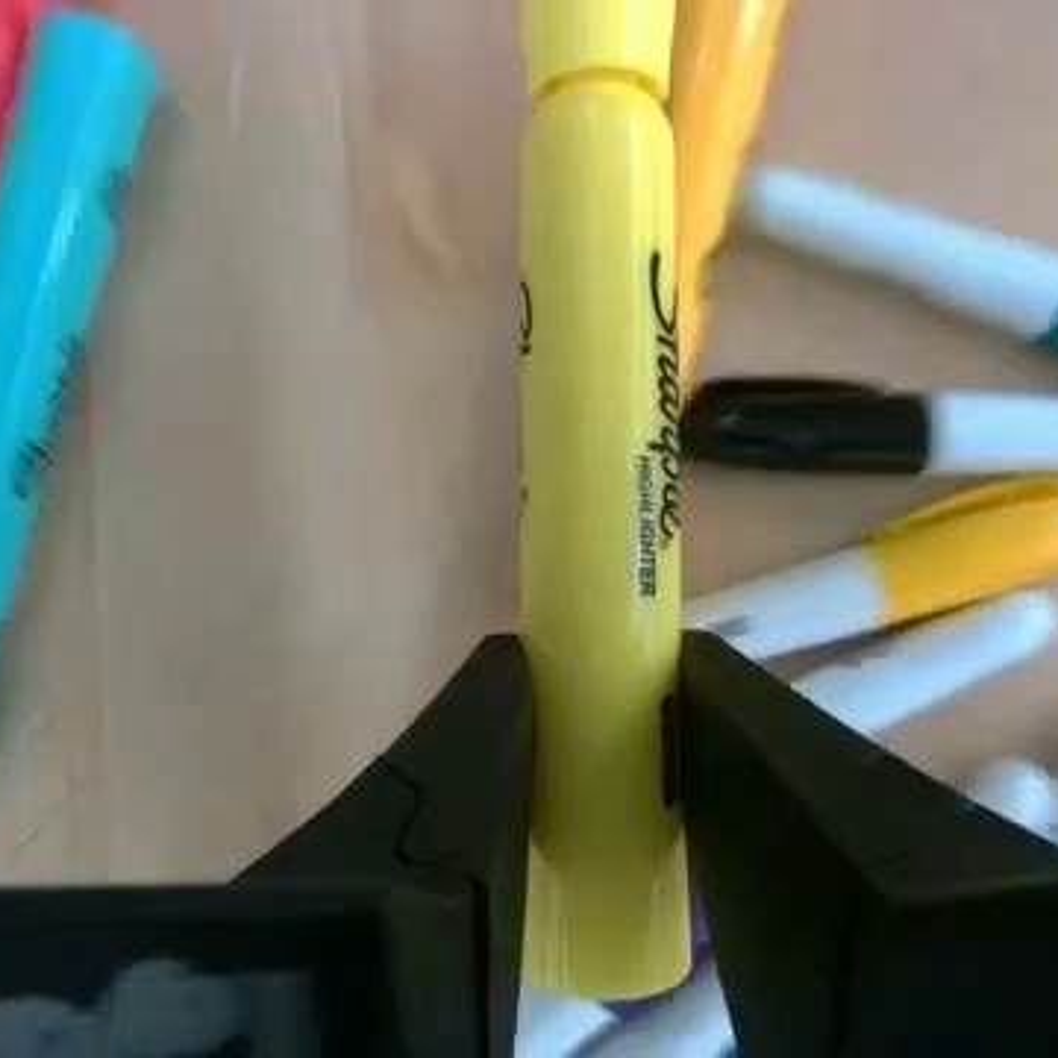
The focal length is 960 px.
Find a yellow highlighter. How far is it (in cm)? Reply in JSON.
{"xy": [601, 371], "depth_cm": 9.7}
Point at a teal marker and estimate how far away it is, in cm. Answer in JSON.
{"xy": [92, 77], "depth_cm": 14.2}
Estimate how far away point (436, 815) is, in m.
0.07
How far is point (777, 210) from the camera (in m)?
0.14
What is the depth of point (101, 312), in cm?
15.6
